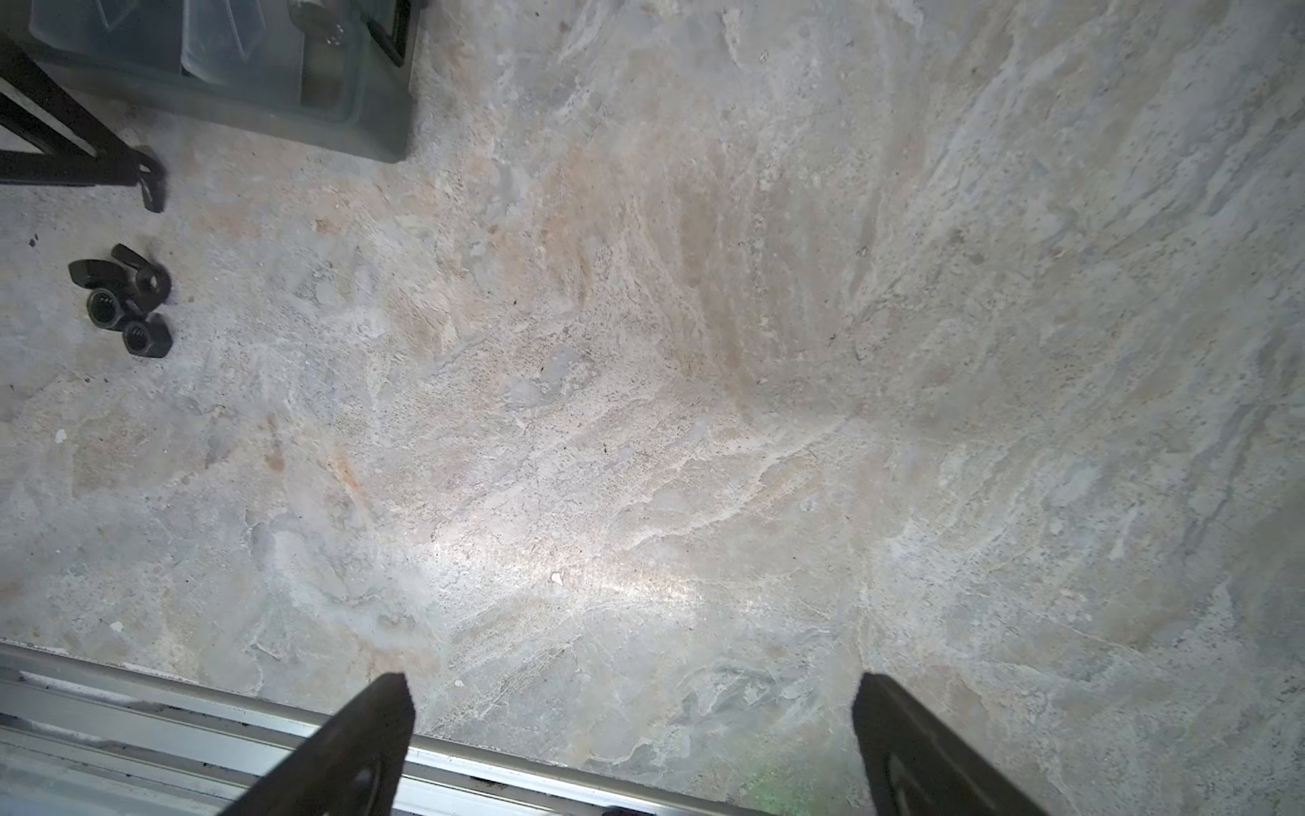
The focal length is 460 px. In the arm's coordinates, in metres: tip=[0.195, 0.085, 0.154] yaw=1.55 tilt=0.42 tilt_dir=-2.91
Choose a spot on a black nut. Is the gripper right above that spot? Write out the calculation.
Black nut: at (147, 338)
Going straight down, the gripper lands at: (657, 522)
Gap right in the picture ~ -0.275 m
Gap up in the picture ~ 0.094 m
Picture right, in the arm's axes = (cos(yaw), sin(yaw)) = (cos(1.55), sin(1.55)) = (0.021, 1.000)
Picture up, in the arm's axes = (-sin(yaw), cos(yaw)) = (-1.000, 0.021)
Move = gap right * picture right + gap up * picture up = -0.275 * (0.021, 1.000) + 0.094 * (-1.000, 0.021) = (-0.100, -0.273) m
Goal = tip + move = (0.195, 0.085) + (-0.100, -0.273) = (0.095, -0.188) m
Length of the move = sqrt((-0.100)**2 + (-0.273)**2) = 0.291 m
Lined up (within 0.02 m)? 0.291 >= 0.02, so no
